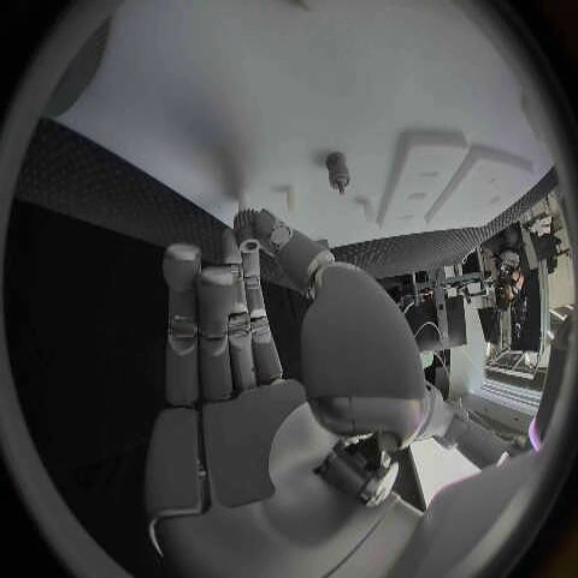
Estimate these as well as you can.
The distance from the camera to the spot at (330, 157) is 92 mm.
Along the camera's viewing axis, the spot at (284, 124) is 71 mm out.
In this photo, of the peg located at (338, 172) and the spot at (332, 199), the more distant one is the spot at (332, 199).
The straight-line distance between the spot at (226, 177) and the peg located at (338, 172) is 77 mm.
